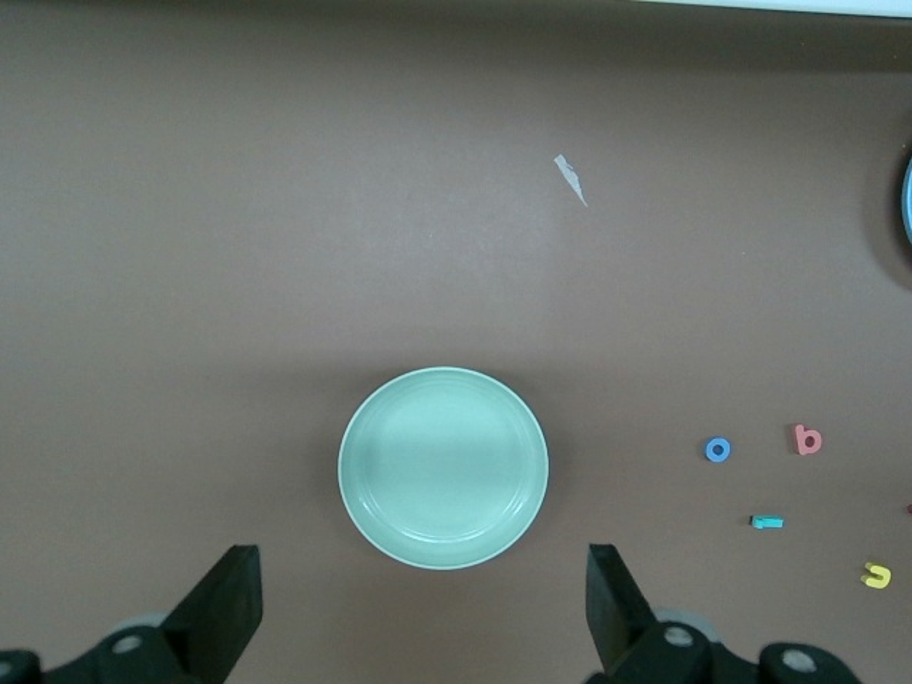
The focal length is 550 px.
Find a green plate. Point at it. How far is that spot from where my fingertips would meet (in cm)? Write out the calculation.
Where the fingertips would meet: pixel (425, 556), depth ≈ 16.4 cm
Green plate: pixel (445, 452), depth ≈ 54.5 cm
Ahead = object depth - fingertip depth = 54.5 - 16.4 = 38.1 cm
Right of the fingertips ≈ -0.5 cm
Down from the fingertips ≈ 4.1 cm
Distance = sqrt(ahead^2 + right^2 + down^2) = sqrt(38.1^2 + (-0.5)^2 + 4.1^2) = 38.3 cm
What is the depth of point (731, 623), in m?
0.581
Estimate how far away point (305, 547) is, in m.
0.557
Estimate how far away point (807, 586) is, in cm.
58.0
